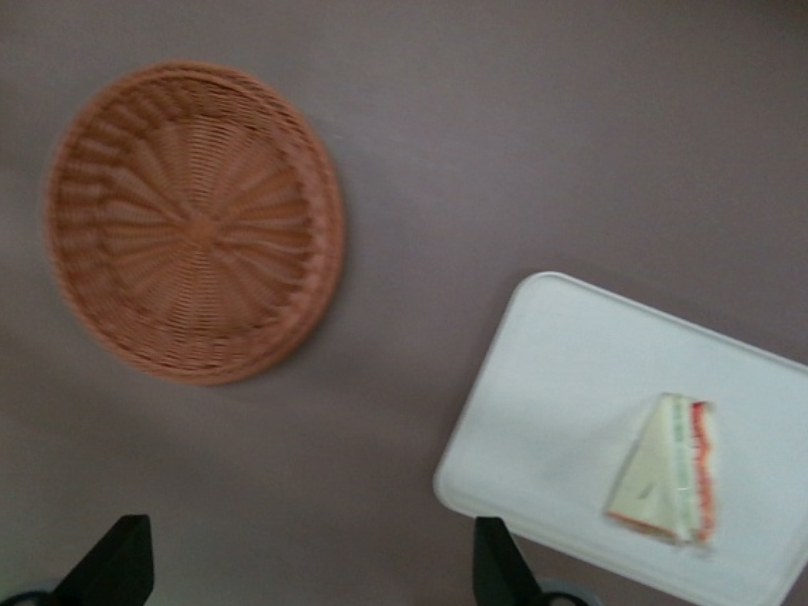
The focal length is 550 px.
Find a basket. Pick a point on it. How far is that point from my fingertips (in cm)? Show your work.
Where the fingertips would meet: pixel (317, 524), depth ≈ 16.3 cm
Basket: pixel (194, 223), depth ≈ 55.1 cm
Ahead = object depth − fingertip depth = 55.1 − 16.3 = 38.8 cm
Right of the fingertips ≈ -15.2 cm
Down from the fingertips ≈ -17.7 cm
Total distance = √(ahead² + right² + down²) = √(38.8² + (-15.2)² + (-17.7)²) = 45.3 cm
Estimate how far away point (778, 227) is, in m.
0.505
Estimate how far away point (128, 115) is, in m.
0.514
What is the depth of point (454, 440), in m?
0.572
